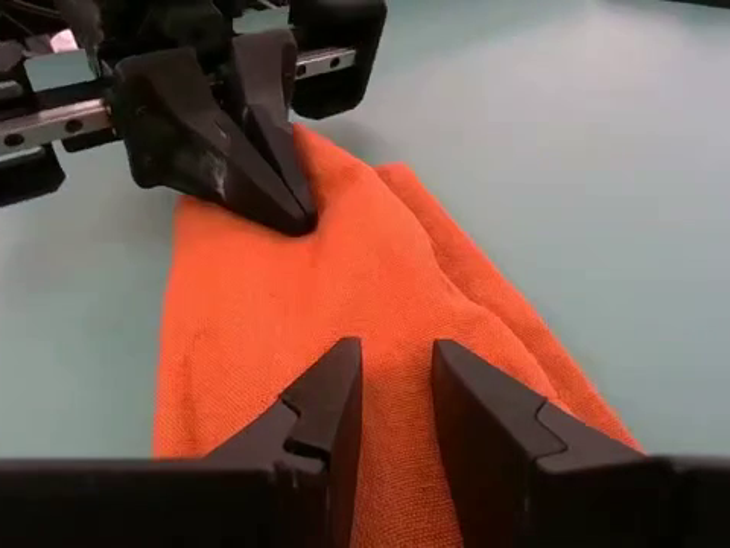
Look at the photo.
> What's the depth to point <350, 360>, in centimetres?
9.0
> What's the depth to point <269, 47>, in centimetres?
20.9
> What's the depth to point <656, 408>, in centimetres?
11.9
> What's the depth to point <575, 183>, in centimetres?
21.4
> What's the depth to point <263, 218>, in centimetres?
18.3
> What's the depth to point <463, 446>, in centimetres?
8.6
